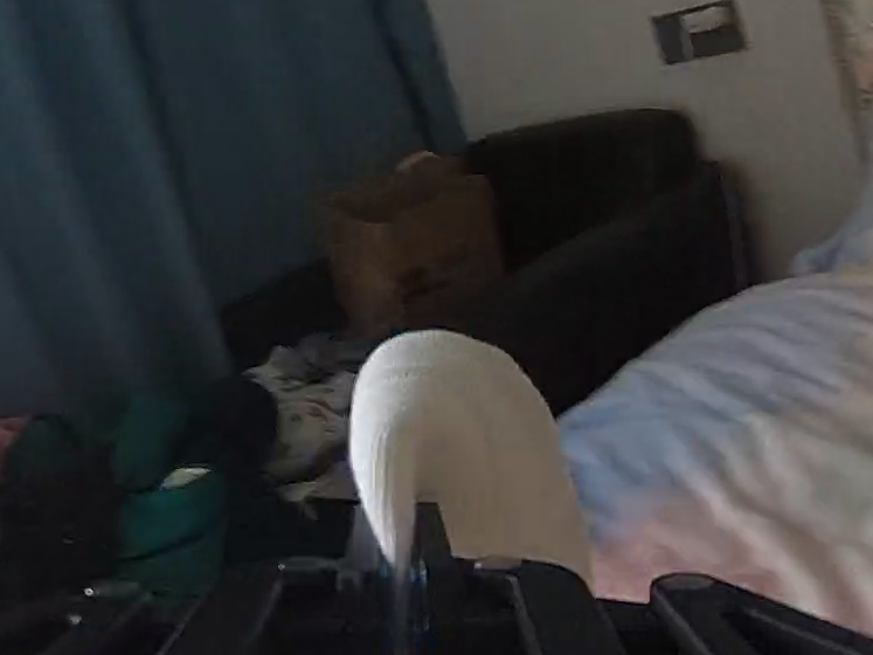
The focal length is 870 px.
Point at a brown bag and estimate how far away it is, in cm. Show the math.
Location: (414, 242)
Endpoints: (333, 276), (494, 203)
Size in the image = √((494 − 333)² + (276 − 203)²) = 177 px
Actual size ≈ 32.0 cm
Depth = focal length × actual size / size in the image = 870 × 32.0 / 177 = 157.3 cm
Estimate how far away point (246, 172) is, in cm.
158.2
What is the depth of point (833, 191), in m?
1.190
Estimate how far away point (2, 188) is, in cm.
135.4
